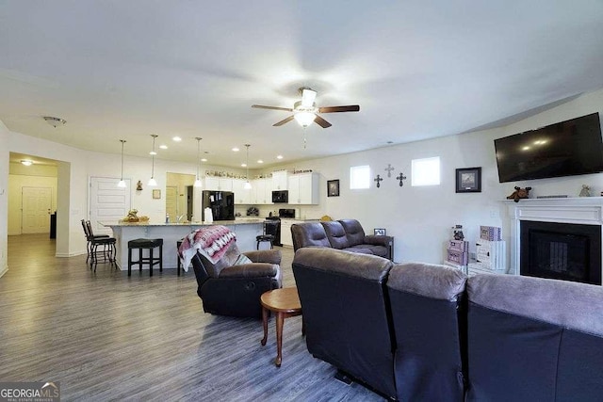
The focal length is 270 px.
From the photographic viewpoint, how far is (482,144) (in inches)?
193

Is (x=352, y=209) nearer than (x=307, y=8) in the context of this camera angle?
No

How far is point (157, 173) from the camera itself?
26.3ft

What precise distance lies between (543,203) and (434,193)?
1.85m

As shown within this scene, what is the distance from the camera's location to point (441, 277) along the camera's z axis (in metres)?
1.36

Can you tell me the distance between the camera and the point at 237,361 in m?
2.27

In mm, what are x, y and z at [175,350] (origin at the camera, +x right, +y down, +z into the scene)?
(-1112, 1325, 2410)

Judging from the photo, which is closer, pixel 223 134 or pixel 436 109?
pixel 436 109

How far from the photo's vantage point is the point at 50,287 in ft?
13.3

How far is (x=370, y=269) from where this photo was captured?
5.27ft

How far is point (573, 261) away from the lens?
3566 mm

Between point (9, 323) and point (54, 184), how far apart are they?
10415 millimetres

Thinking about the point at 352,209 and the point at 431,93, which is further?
the point at 352,209

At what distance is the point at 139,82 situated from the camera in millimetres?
2984

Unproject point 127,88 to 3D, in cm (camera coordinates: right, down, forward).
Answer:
(-199, -130, 312)

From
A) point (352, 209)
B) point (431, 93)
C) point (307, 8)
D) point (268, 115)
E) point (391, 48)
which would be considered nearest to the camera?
point (307, 8)

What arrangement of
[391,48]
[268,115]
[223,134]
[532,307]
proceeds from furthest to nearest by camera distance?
[223,134]
[268,115]
[391,48]
[532,307]

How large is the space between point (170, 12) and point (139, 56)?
76cm

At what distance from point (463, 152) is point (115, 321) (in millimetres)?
5966

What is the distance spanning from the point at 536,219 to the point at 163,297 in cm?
545

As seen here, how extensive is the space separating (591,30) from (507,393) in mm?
2722

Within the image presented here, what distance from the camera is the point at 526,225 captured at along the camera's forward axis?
4.15 metres

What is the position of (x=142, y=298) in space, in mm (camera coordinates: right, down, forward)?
(-2151, 1328, 3693)
